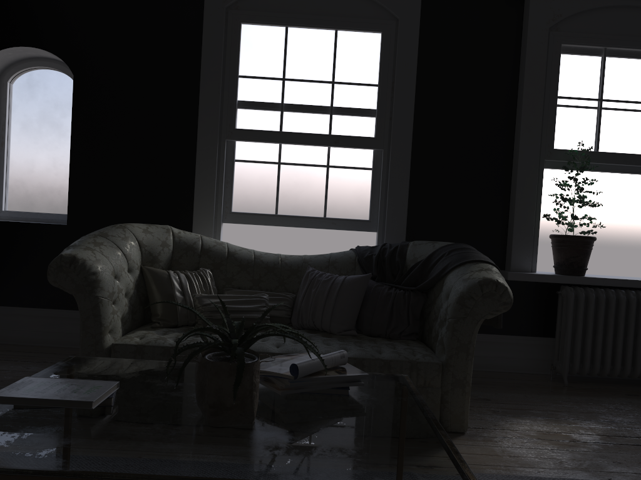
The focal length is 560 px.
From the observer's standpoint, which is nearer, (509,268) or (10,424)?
(10,424)

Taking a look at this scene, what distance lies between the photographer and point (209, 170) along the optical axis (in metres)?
4.76

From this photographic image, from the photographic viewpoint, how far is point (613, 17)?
4.81m

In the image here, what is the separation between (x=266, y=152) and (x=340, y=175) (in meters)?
0.68

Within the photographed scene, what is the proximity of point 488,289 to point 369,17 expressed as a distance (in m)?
2.77

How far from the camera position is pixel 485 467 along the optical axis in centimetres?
284

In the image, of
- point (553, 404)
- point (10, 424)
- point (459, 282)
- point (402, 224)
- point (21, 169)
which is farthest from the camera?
point (21, 169)

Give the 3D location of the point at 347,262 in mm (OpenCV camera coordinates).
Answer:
(210, 91, 4287)

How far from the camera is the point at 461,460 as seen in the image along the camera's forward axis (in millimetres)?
1494

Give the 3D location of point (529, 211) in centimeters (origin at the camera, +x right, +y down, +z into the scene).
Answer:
(181, -34, 482)

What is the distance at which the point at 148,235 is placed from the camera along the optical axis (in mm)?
4016

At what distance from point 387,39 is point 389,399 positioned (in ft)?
12.0

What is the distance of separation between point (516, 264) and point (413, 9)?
237 cm

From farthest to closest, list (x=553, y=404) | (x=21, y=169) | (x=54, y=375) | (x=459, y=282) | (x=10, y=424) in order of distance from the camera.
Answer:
(x=21, y=169) > (x=553, y=404) > (x=459, y=282) > (x=54, y=375) > (x=10, y=424)

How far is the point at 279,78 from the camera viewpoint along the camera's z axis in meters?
4.79

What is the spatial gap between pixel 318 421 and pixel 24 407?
895mm

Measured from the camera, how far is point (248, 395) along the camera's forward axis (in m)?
1.64

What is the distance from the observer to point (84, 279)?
128 inches

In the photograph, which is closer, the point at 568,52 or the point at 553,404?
the point at 553,404

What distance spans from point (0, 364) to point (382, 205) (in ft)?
10.8

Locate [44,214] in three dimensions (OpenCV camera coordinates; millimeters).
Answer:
(-2575, -346, 5182)

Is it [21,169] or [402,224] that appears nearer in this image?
[402,224]

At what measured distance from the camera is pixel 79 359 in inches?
90.7
